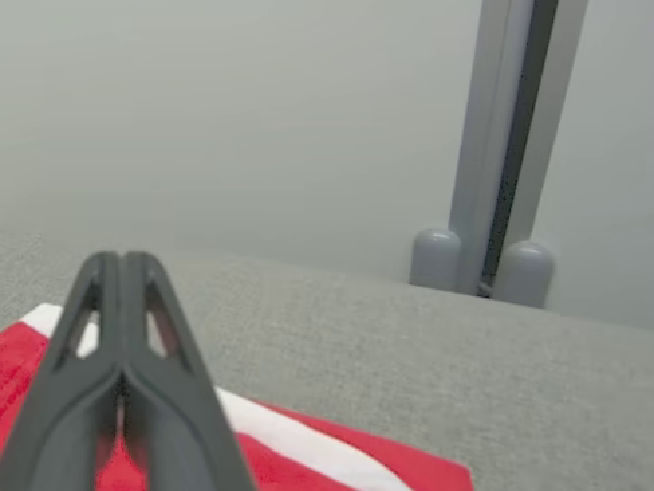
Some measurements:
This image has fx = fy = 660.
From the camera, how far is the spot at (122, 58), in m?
0.612 meters
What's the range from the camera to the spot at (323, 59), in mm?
572 millimeters
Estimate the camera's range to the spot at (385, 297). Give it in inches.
13.8 inches
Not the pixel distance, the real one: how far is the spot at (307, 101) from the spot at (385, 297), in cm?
29.1 centimeters
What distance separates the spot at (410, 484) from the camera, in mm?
186 millimeters
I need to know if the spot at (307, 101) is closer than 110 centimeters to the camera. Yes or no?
yes
